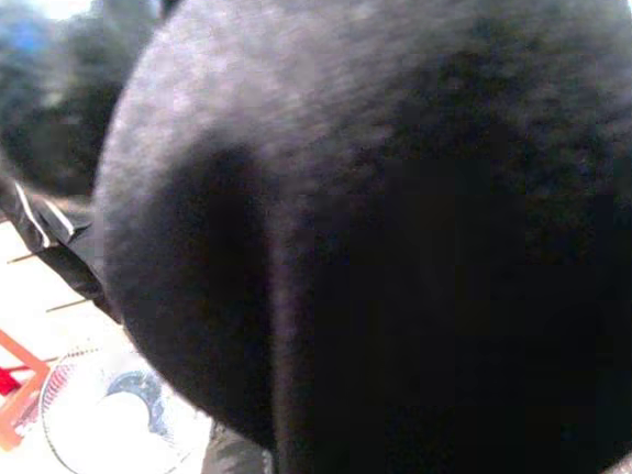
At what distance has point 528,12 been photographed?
4.8 centimetres

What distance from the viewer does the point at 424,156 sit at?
64mm

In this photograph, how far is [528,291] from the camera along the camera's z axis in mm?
52

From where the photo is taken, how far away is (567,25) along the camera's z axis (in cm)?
4.8

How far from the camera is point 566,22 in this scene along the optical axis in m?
0.048

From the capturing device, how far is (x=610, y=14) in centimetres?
4.7
